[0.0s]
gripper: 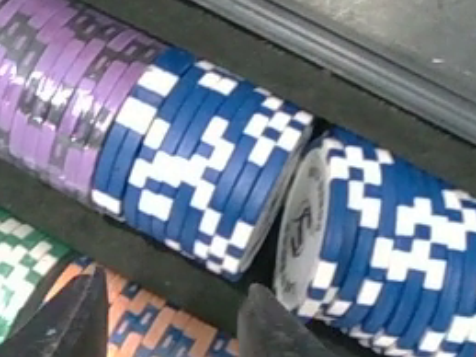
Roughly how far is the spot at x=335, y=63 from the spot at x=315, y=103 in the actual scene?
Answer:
0.9cm
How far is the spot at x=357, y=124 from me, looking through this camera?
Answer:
16.5cm
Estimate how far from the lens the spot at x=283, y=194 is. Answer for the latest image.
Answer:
16.4cm
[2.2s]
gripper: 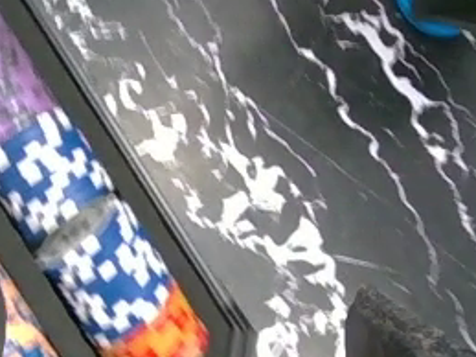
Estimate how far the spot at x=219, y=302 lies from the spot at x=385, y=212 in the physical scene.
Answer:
12.4cm
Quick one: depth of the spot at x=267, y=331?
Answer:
36.7cm
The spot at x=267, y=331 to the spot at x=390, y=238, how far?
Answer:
8.0cm
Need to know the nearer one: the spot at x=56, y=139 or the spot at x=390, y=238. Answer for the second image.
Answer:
the spot at x=56, y=139
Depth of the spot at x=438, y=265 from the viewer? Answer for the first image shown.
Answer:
15.2cm
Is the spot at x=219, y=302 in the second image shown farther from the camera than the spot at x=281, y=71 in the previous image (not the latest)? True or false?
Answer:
true
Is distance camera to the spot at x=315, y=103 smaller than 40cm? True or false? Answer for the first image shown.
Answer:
true
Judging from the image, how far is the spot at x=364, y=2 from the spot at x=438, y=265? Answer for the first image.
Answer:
8.4cm
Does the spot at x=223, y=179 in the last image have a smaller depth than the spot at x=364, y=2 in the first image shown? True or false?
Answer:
false
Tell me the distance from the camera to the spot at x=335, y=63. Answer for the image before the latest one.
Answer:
16.2cm
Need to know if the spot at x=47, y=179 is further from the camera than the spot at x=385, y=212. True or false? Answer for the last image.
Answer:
false
